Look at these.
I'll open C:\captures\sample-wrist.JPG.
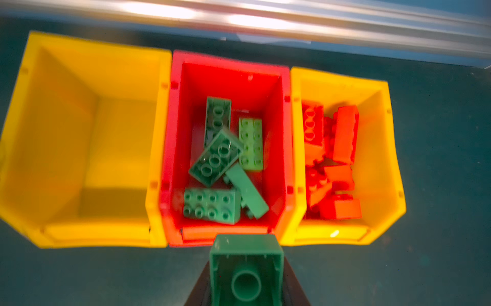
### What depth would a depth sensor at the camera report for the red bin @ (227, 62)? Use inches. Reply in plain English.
About 7.0 inches from the camera.

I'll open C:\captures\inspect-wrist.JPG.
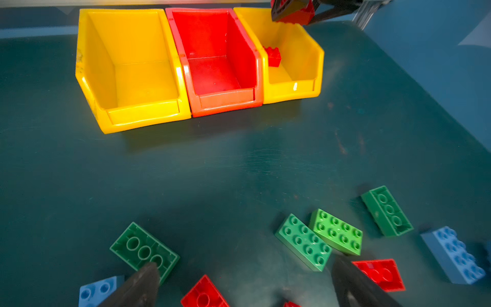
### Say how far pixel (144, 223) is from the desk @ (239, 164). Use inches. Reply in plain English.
Looks like 5.8 inches.

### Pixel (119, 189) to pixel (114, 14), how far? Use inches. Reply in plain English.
roughly 9.7 inches

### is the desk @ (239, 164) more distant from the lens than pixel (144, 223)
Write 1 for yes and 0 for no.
1

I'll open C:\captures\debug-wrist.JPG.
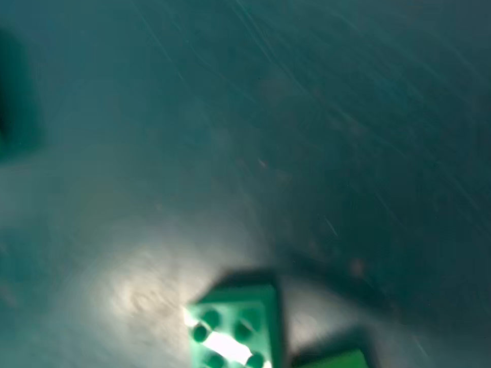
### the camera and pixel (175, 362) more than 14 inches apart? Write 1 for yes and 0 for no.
0

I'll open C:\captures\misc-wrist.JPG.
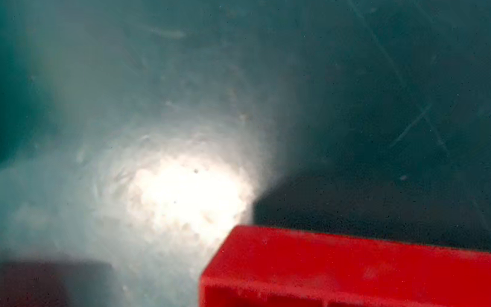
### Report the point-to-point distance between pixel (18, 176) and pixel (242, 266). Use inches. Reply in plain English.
approx 2.7 inches

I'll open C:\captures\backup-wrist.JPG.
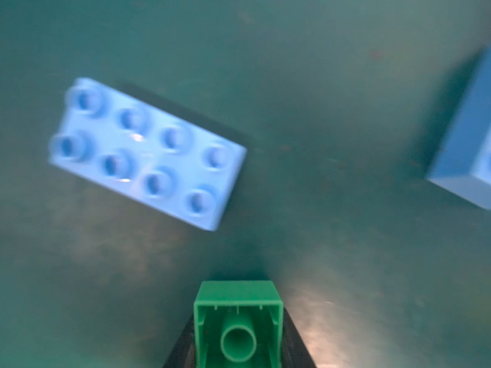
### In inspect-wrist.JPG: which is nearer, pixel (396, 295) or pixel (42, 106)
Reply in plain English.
Pixel (396, 295), it seems.

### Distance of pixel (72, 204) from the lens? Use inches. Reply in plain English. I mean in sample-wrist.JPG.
Maybe 7.2 inches.

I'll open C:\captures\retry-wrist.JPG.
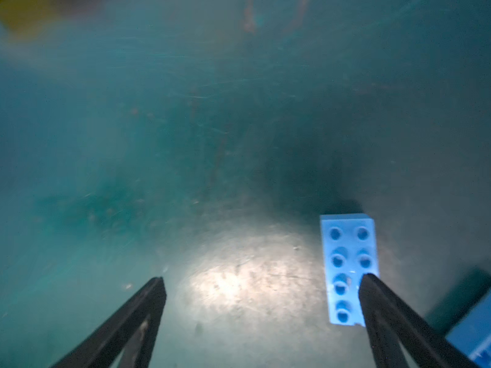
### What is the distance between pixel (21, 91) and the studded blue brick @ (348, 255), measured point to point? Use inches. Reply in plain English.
Best guess: 15.2 inches.

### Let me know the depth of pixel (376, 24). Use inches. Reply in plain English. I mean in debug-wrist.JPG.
I'd estimate 5.0 inches.

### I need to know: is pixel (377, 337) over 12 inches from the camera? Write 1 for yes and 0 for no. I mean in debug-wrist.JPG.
0

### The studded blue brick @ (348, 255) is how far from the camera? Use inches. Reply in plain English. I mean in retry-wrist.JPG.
Maybe 5.3 inches.

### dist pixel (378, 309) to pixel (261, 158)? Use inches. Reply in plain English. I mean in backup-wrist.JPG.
They're about 3.4 inches apart.

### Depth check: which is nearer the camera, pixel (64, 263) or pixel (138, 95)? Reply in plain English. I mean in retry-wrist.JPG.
Pixel (138, 95) sits closer.

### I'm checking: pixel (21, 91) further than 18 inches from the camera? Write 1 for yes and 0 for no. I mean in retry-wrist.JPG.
0

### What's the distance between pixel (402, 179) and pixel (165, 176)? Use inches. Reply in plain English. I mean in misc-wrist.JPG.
Close to 2.2 inches.

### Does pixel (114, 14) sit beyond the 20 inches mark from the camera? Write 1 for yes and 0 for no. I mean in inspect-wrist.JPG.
0

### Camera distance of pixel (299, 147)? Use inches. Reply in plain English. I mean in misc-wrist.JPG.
It's roughly 3.7 inches from the lens.

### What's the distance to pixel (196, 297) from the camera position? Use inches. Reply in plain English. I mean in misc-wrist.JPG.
Roughly 4.5 inches.

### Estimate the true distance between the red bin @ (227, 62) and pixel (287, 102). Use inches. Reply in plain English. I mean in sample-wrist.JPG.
Close to 2.9 inches.

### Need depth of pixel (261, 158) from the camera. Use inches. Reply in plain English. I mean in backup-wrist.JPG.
Estimated at 3.8 inches.

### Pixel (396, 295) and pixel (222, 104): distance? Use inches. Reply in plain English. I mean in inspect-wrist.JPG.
~13.4 inches

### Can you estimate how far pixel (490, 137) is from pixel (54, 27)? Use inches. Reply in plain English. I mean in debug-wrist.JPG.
Approximately 7.4 inches.

